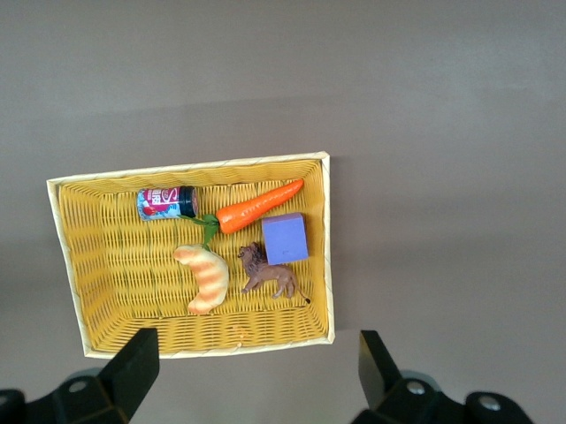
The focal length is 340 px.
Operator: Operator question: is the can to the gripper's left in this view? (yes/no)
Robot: Yes.
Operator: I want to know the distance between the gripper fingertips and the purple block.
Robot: 33.0cm.
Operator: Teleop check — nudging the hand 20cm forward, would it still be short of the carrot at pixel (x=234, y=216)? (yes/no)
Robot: Yes.
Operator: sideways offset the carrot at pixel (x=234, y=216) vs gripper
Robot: Left 6.0cm.
